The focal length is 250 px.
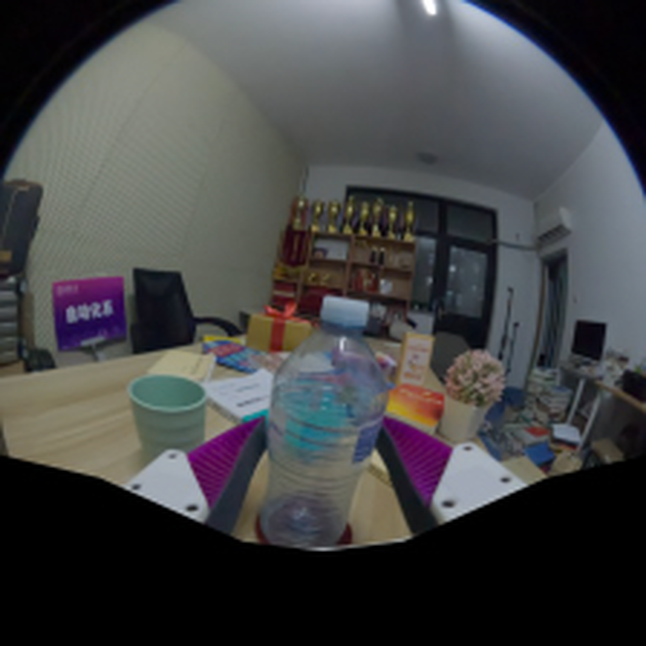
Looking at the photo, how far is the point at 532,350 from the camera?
2823mm

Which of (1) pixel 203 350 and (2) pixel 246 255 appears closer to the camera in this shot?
(1) pixel 203 350

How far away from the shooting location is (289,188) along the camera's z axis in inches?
127.81

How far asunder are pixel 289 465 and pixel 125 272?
1.87m

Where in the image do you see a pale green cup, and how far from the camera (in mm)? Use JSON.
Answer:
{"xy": [171, 410], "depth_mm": 170}

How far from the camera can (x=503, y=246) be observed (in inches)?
113.76

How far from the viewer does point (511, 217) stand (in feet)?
9.12

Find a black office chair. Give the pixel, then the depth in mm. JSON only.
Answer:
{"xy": [162, 307], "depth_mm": 1392}

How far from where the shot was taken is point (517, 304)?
288.2cm

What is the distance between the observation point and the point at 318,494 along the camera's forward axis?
0.415 feet

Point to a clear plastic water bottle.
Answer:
[327, 419]

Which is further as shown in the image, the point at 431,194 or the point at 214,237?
the point at 431,194

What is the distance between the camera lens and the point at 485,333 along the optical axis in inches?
121.27

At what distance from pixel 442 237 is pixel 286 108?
8.808 feet

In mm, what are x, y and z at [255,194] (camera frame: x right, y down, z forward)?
(-795, -1456, 2558)

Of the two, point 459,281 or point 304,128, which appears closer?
point 304,128

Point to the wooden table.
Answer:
[87,413]

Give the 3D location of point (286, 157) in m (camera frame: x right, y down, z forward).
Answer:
(-0.519, -2.269, 2.915)

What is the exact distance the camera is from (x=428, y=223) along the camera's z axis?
10.518 feet

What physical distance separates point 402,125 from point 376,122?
30.2 cm

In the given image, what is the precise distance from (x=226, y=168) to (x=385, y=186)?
232.8 centimetres
